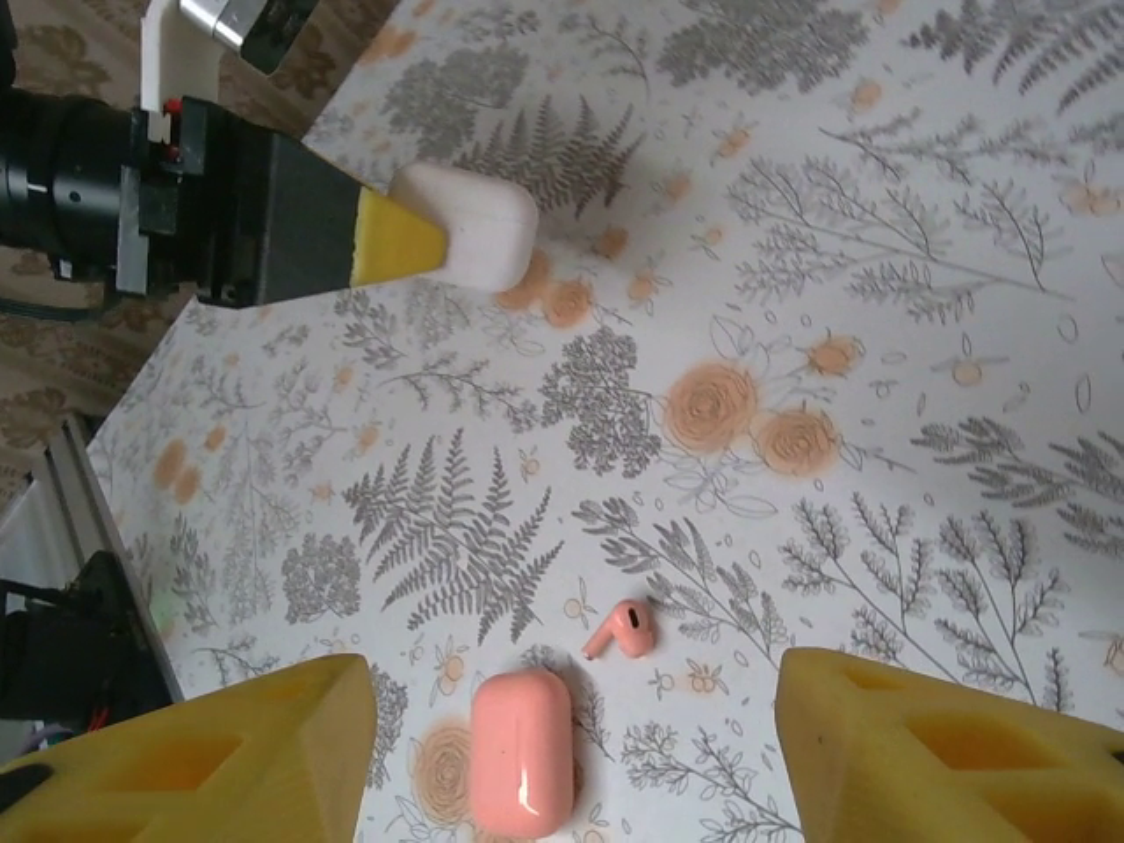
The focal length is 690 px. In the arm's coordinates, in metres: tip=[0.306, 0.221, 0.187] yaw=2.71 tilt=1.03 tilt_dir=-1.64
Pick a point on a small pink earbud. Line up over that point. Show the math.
Small pink earbud: at (629, 624)
Going straight down, the gripper lands at: (837, 739)
Offset right in the image ≈ -0.066 m
Offset up in the image ≈ 0.043 m
Image right, in the arm's axes = (cos(yaw), sin(yaw)) = (cos(2.71), sin(2.71)) = (-0.908, 0.418)
Image up, in the arm's axes = (-sin(yaw), cos(yaw)) = (-0.418, -0.908)
Move = offset right × image right + offset up × image up = -0.066 × (-0.908, 0.418) + 0.043 × (-0.418, -0.908) = (0.042, -0.067) m
Goal = tip + move = (0.306, 0.221) + (0.042, -0.067) = (0.348, 0.154) m
Length of the move = √(0.042² + (-0.067)²) = 0.079 m
Lined up already (within 0.02 m)? 0.079 ≥ 0.02, so no
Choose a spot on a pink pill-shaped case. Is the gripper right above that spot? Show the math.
Pink pill-shaped case: at (520, 763)
Going straight down, the gripper lands at: (837, 739)
Offset right in the image ≈ -0.112 m
Offset up in the image ≈ -0.004 m
Image right, in the arm's axes = (cos(yaw), sin(yaw)) = (cos(2.71), sin(2.71)) = (-0.908, 0.418)
Image up, in the arm's axes = (-sin(yaw), cos(yaw)) = (-0.418, -0.908)
Move = offset right × image right + offset up × image up = -0.112 × (-0.908, 0.418) + (-0.004) × (-0.418, -0.908) = (0.103, -0.043) m
Goal = tip + move = (0.306, 0.221) + (0.103, -0.043) = (0.409, 0.178) m
Length of the move = √(0.103² + (-0.043)²) = 0.112 m
Lined up (within 0.02 m)? 0.112 ≥ 0.02, so no
